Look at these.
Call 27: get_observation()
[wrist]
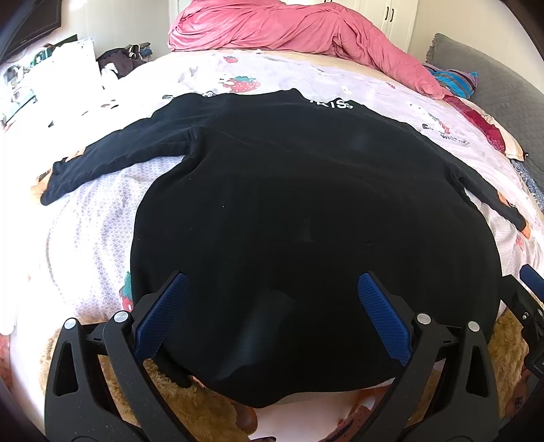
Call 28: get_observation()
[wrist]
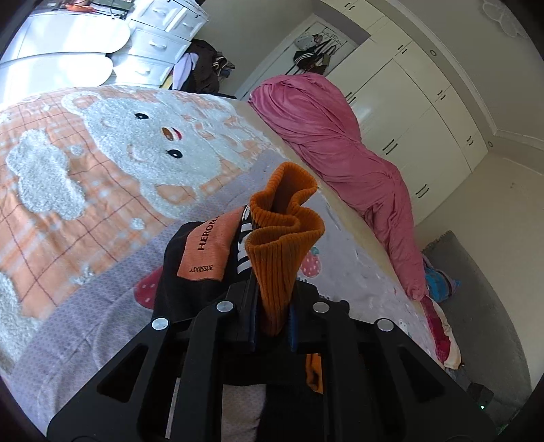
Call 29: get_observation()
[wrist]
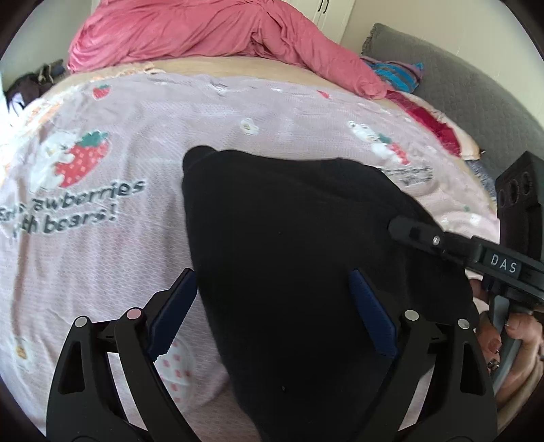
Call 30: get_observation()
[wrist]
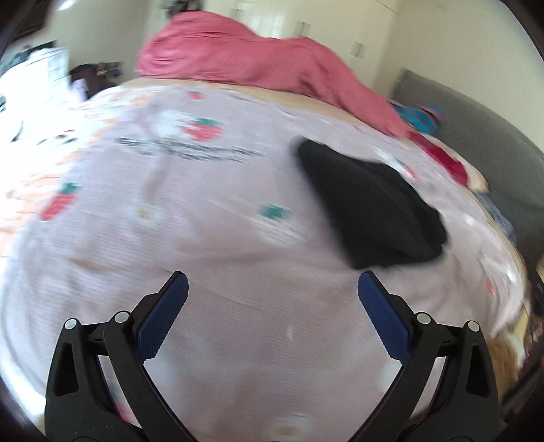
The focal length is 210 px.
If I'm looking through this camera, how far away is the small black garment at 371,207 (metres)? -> 0.236 metres.
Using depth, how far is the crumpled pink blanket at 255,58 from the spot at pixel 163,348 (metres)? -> 1.206 metres.
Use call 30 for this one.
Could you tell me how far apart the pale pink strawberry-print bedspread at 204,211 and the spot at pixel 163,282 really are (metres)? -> 0.099 metres.
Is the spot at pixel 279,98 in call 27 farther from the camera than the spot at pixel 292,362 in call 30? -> Yes.
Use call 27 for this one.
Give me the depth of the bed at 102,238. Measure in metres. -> 0.145 metres.
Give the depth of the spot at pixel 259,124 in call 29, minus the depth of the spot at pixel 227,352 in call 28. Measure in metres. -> 0.250 metres.
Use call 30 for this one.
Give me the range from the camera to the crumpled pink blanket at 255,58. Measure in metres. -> 0.877 metres.
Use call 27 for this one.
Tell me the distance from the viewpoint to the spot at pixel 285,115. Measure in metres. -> 0.280 metres.
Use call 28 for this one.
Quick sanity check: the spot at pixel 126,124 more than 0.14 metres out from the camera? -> Yes.
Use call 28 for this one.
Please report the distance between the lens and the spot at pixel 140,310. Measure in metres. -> 0.147 metres.
